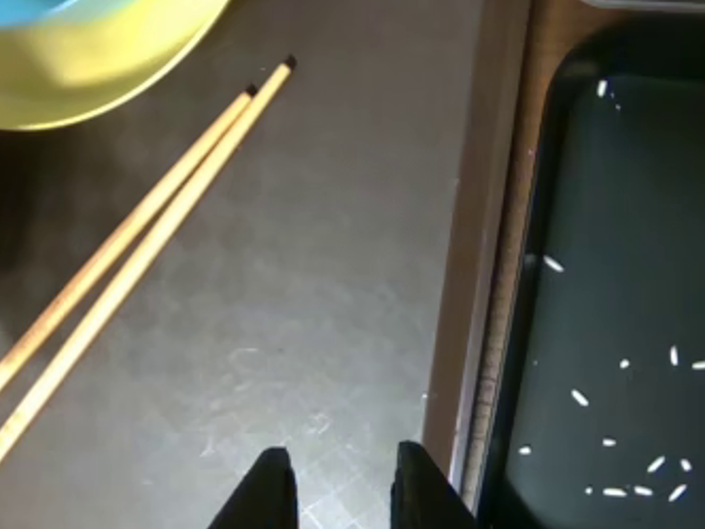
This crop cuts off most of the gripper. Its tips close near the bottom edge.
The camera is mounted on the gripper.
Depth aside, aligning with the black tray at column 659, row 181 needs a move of 10.1 cm to the right and 0.3 cm up.
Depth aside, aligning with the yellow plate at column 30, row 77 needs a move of 11.2 cm to the left and 2.4 cm up.
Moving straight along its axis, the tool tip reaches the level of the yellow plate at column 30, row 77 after 18.6 cm.
